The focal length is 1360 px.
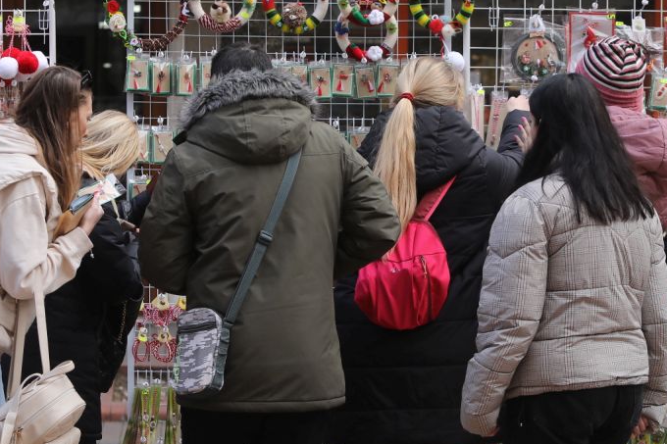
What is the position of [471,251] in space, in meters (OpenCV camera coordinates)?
(0.46, 0.10, 4.56)

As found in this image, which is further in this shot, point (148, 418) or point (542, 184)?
point (148, 418)

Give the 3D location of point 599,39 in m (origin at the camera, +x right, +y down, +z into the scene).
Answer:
(1.07, -0.73, 5.38)

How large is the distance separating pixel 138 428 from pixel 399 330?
1.26 metres

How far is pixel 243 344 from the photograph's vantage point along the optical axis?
3938 millimetres

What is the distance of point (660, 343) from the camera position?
412 cm

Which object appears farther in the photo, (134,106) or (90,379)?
(134,106)

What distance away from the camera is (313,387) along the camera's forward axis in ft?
13.0

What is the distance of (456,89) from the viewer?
4594 millimetres

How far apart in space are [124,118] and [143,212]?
44 centimetres

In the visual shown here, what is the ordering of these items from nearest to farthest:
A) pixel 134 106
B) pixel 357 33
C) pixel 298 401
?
pixel 298 401
pixel 134 106
pixel 357 33

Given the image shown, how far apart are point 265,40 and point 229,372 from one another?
2.13 m

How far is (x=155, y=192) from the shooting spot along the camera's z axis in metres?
4.02

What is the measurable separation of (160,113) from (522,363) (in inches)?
91.9

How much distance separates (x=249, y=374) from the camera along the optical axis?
392 cm

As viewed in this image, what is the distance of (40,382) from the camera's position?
12.9 feet

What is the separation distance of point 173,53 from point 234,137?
1641mm

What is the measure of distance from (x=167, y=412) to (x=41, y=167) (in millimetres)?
1396

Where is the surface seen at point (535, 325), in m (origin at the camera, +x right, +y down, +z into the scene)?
(0.58, 0.30, 3.89)

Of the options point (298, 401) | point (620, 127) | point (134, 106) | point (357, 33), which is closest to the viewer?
point (298, 401)

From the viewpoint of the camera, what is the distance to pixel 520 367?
3965 millimetres

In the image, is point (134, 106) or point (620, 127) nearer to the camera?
point (620, 127)

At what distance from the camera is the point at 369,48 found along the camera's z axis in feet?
17.7
